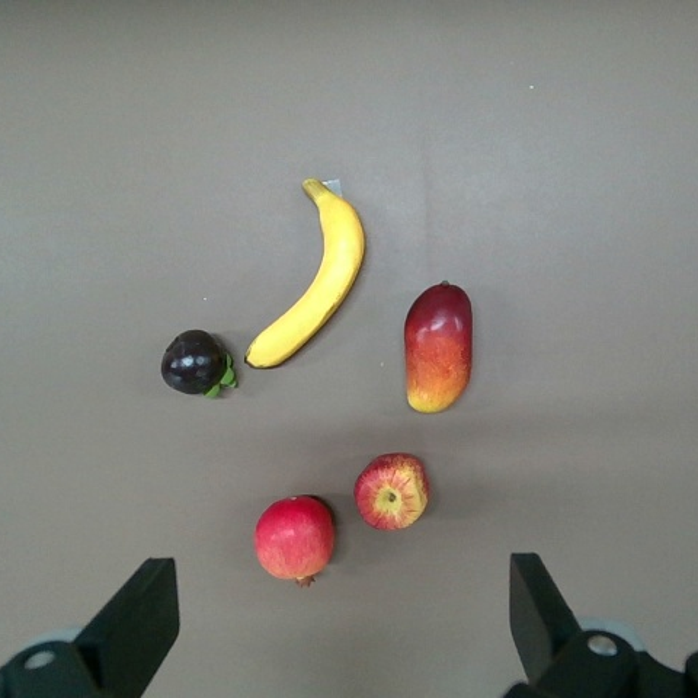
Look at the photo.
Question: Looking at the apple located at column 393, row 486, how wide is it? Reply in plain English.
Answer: 6.9 cm

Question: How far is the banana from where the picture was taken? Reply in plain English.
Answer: 53.3 cm, roughly.

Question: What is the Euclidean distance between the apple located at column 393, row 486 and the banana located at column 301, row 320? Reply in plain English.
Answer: The distance is about 17.6 cm.

